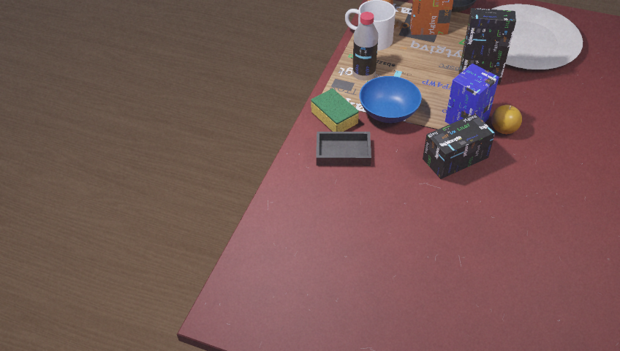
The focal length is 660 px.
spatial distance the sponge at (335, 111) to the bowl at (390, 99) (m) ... 0.15
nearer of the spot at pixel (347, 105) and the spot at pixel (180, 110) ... spot at pixel (347, 105)
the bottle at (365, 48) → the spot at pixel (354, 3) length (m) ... 1.99
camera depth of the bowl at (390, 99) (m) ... 1.49
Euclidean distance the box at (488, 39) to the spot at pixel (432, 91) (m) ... 0.17
